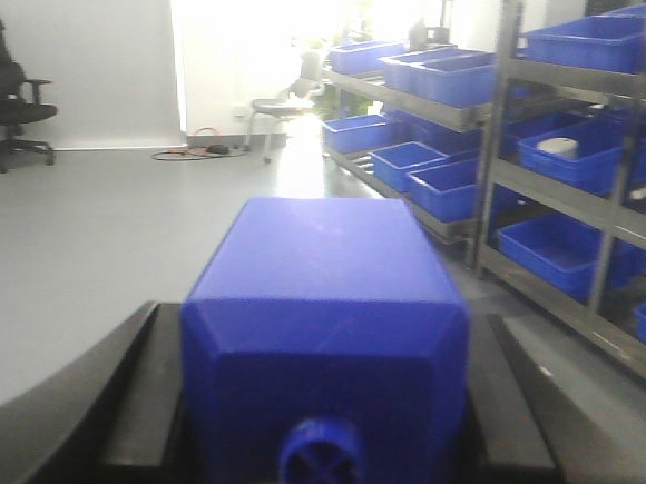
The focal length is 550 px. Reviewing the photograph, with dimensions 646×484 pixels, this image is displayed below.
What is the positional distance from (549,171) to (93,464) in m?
1.929

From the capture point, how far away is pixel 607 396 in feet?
5.506

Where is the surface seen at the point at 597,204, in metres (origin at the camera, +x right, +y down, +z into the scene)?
(0.805, -0.112, 1.651)

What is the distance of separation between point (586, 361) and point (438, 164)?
1.085m

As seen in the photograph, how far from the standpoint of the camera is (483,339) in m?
0.098

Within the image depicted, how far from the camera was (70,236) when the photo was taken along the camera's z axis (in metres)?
2.653

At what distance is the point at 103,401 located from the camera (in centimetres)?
7.8

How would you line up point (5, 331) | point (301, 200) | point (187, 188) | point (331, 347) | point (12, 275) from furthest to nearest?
point (187, 188) → point (12, 275) → point (5, 331) → point (301, 200) → point (331, 347)

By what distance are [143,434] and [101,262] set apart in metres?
2.520

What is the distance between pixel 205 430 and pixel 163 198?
10.687 ft

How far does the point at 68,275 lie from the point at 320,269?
2.442 meters

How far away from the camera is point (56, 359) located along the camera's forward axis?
175.8 cm

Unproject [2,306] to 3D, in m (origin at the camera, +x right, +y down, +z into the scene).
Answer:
(-1.194, 0.241, 2.042)

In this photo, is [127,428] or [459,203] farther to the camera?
[459,203]

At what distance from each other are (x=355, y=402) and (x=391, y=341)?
0.033 ft

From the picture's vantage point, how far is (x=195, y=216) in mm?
2950

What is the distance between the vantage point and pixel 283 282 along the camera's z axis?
87mm

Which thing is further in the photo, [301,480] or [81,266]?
[81,266]

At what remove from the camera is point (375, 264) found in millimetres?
94

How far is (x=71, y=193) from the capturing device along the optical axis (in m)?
3.260

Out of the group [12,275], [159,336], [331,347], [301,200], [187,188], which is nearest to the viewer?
[331,347]

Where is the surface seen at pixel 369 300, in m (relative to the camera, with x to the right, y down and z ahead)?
(0.007, 0.009, 0.081)
